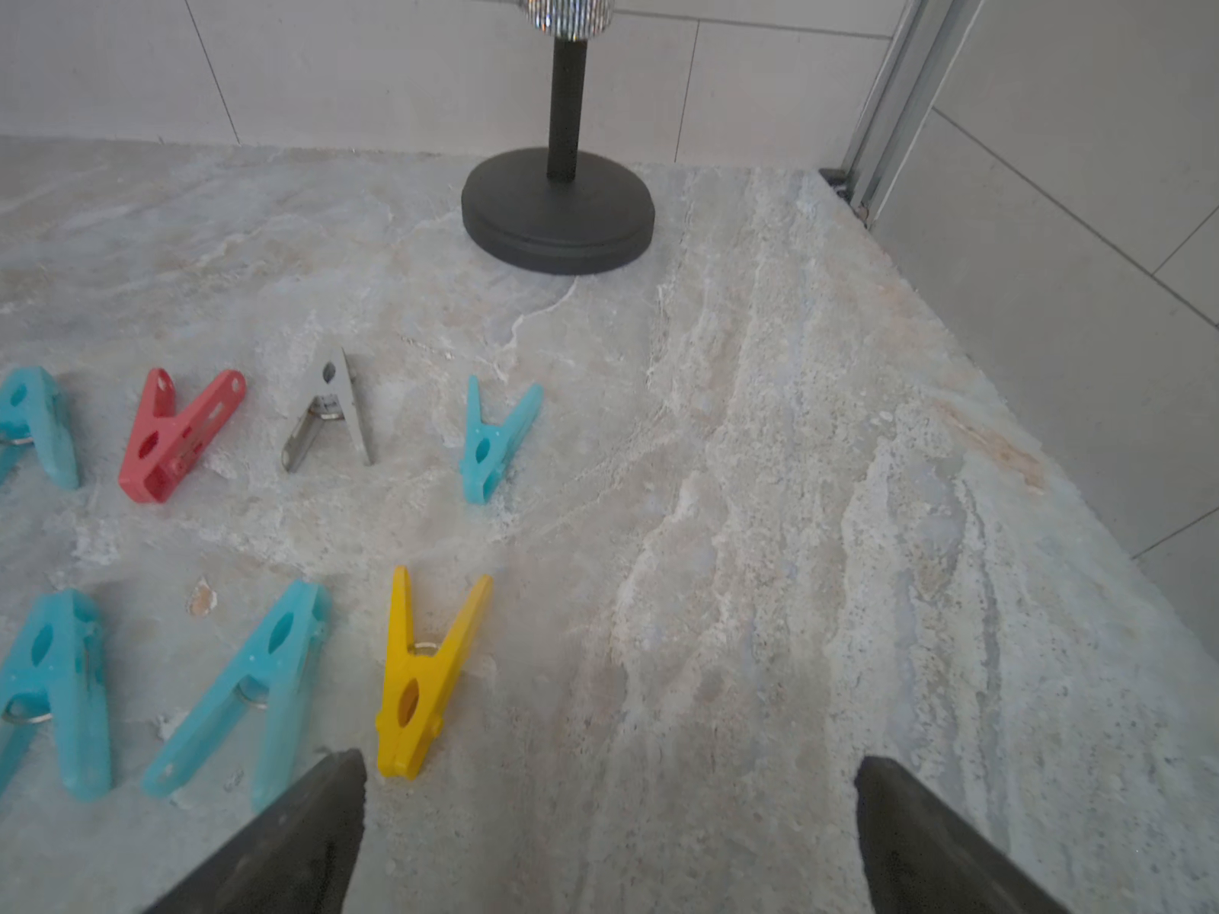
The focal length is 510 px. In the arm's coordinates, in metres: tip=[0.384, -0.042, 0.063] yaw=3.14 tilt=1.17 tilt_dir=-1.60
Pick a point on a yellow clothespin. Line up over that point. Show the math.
Yellow clothespin: at (423, 674)
Spot straight below the gripper: (595, 825)
Error right in the image ≈ -0.048 m
Error up in the image ≈ 0.030 m
Image right, in the arm's axes = (cos(yaw), sin(yaw)) = (cos(3.14), sin(3.14)) = (-1.000, 0.002)
Image up, in the arm's axes = (-sin(yaw), cos(yaw)) = (-0.002, -1.000)
Move = error right × image right + error up × image up = -0.048 × (-1.000, 0.002) + 0.030 × (-0.002, -1.000) = (0.048, -0.030) m
Target = tip + move = (0.384, -0.042) + (0.048, -0.030) = (0.432, -0.072) m
Distance to move = √(0.048² + (-0.030)²) = 0.057 m
Already lined up (within 0.02 m)? 0.057 ≥ 0.02, so no
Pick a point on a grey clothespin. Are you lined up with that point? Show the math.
Grey clothespin: at (332, 378)
Spot straight below the gripper: (595, 825)
Error right in the image ≈ -0.112 m
Error up in the image ≈ 0.142 m
Image right, in the arm's axes = (cos(yaw), sin(yaw)) = (cos(3.14), sin(3.14)) = (-1.000, 0.002)
Image up, in the arm's axes = (-sin(yaw), cos(yaw)) = (-0.002, -1.000)
Move = error right × image right + error up × image up = -0.112 × (-1.000, 0.002) + 0.142 × (-0.002, -1.000) = (0.112, -0.142) m
Target = tip + move = (0.384, -0.042) + (0.112, -0.142) = (0.496, -0.184) m
Distance to move = √(0.112² + (-0.142)²) = 0.181 m
Lined up (within 0.02 m)? 0.181 ≥ 0.02, so no
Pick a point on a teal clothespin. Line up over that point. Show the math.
Teal clothespin: at (47, 683)
Spot straight below the gripper: (595, 825)
Error right in the image ≈ -0.142 m
Error up in the image ≈ 0.024 m
Image right, in the arm's axes = (cos(yaw), sin(yaw)) = (cos(3.14), sin(3.14)) = (-1.000, 0.002)
Image up, in the arm's axes = (-sin(yaw), cos(yaw)) = (-0.002, -1.000)
Move = error right × image right + error up × image up = -0.142 × (-1.000, 0.002) + 0.024 × (-0.002, -1.000) = (0.142, -0.024) m
Target = tip + move = (0.384, -0.042) + (0.142, -0.024) = (0.526, -0.066) m
Distance to move = √(0.142² + (-0.024)²) = 0.144 m
Already lined up (within 0.02 m)? 0.144 ≥ 0.02, so no
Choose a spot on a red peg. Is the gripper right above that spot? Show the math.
Red peg: at (169, 439)
Spot straight below the gripper: (595, 825)
Error right in the image ≈ -0.150 m
Error up in the image ≈ 0.100 m
Image right, in the arm's axes = (cos(yaw), sin(yaw)) = (cos(3.14), sin(3.14)) = (-1.000, 0.002)
Image up, in the arm's axes = (-sin(yaw), cos(yaw)) = (-0.002, -1.000)
Move = error right × image right + error up × image up = -0.150 × (-1.000, 0.002) + 0.100 × (-0.002, -1.000) = (0.150, -0.100) m
Target = tip + move = (0.384, -0.042) + (0.150, -0.100) = (0.534, -0.142) m
Distance to move = √(0.150² + (-0.100)²) = 0.180 m
Lined up (within 0.02 m)? 0.180 ≥ 0.02, so no
